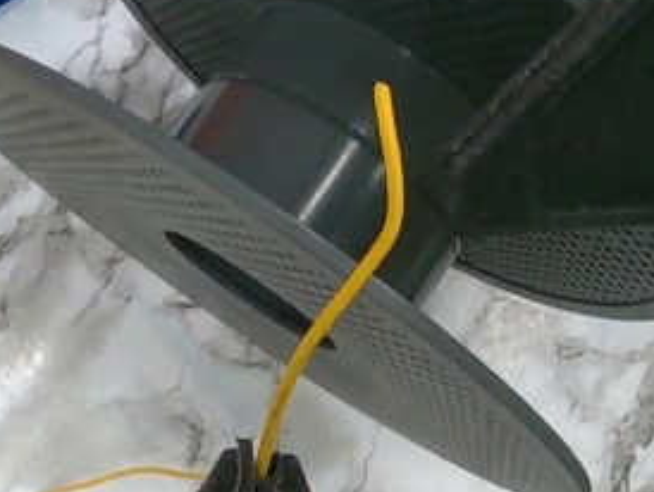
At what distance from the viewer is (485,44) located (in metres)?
0.180

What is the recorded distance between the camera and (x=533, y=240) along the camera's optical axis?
0.719ft

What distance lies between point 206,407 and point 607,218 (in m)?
0.226

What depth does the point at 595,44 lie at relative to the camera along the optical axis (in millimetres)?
128

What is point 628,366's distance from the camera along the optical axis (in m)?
0.379

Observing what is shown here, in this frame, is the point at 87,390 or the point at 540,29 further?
the point at 87,390

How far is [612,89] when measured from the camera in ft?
0.433

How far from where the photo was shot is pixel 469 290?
36.7 centimetres

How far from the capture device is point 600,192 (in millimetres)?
140

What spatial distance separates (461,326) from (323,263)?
0.712 feet

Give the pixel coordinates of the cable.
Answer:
(340,294)

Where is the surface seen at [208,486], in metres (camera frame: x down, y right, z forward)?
(0.032, -0.016, 0.124)

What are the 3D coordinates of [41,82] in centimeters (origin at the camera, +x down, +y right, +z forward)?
(-2.7, -4.8, 16.0)

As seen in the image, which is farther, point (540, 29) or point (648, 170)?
point (540, 29)

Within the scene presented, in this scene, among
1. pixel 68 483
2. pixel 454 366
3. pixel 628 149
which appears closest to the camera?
pixel 628 149

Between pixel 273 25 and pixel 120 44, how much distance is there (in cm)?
15.8

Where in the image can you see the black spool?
(285, 156)

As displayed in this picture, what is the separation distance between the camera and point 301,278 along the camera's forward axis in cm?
17.2

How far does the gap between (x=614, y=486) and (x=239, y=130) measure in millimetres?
253
